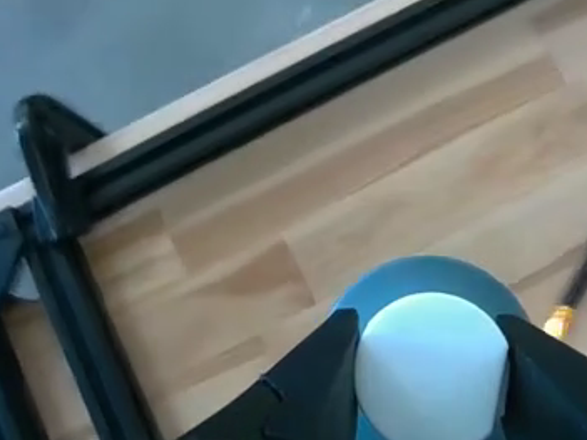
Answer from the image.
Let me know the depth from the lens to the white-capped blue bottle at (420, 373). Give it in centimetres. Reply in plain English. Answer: The depth of the white-capped blue bottle at (420, 373) is 9.0cm.
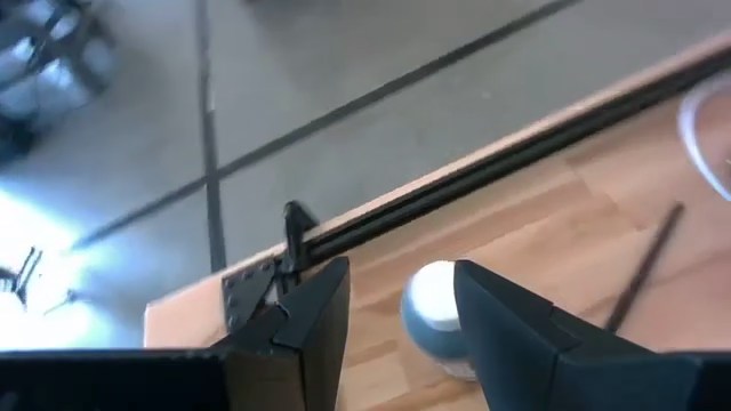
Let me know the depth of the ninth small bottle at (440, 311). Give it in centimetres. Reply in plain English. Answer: The depth of the ninth small bottle at (440, 311) is 19.8cm.
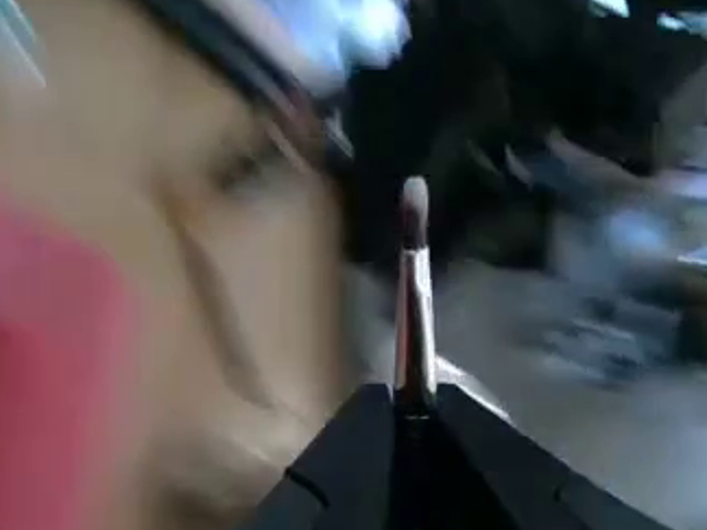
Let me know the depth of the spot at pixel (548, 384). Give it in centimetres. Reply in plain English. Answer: The depth of the spot at pixel (548, 384) is 337.4cm.
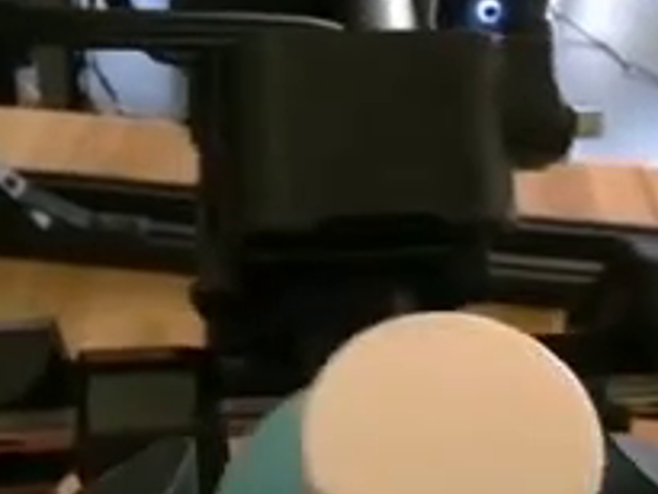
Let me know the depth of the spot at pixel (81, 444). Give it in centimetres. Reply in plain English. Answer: The depth of the spot at pixel (81, 444) is 19.3cm.
